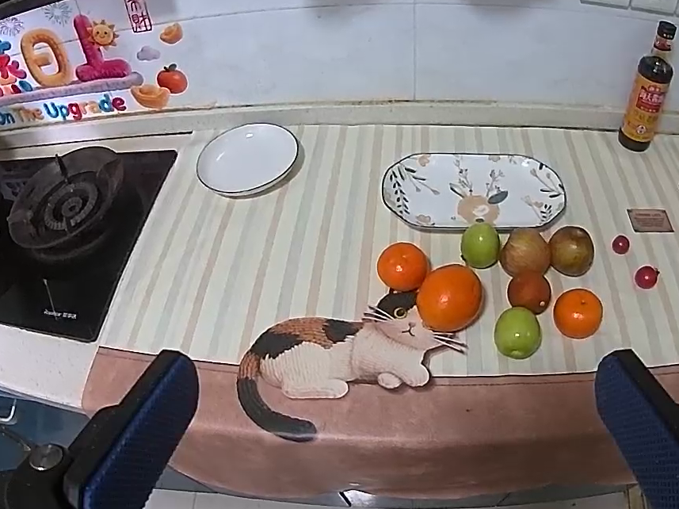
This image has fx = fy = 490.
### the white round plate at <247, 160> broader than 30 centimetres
no

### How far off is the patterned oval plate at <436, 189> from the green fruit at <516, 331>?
28.3 centimetres

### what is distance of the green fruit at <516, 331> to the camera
53.0 centimetres

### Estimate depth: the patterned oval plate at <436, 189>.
74.4 centimetres

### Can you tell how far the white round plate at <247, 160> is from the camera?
80.2 centimetres

